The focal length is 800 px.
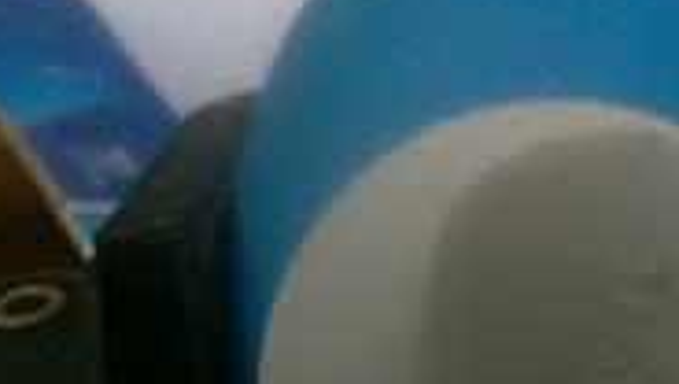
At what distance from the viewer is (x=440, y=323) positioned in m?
0.056

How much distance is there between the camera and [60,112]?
346 mm

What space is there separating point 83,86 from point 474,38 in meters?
0.345

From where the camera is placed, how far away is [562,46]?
6.3cm

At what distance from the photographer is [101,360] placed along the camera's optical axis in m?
0.067

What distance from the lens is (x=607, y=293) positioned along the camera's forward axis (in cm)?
5.4

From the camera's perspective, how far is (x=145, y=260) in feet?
0.241

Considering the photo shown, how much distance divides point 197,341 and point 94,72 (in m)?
0.355

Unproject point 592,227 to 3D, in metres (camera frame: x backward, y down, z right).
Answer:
(-0.055, 0.002, 0.017)

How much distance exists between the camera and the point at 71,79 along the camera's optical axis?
0.377m

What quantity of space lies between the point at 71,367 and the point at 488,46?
4.1 cm

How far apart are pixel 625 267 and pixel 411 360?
0.63 inches

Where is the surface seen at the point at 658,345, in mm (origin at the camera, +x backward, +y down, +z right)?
(-54, 10, 22)

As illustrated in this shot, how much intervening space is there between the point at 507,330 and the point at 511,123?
1.4cm

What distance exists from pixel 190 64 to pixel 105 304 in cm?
40.0

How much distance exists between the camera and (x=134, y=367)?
0.252 ft

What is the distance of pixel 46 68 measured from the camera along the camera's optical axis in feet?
1.190

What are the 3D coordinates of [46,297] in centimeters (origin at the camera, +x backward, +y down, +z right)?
(-7.5, 0.9, -2.6)
